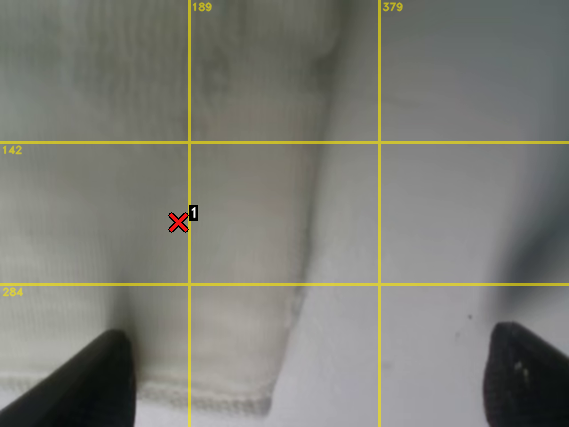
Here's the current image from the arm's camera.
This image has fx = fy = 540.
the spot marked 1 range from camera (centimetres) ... 11.0
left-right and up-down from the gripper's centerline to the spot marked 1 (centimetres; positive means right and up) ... -2.6, 3.2
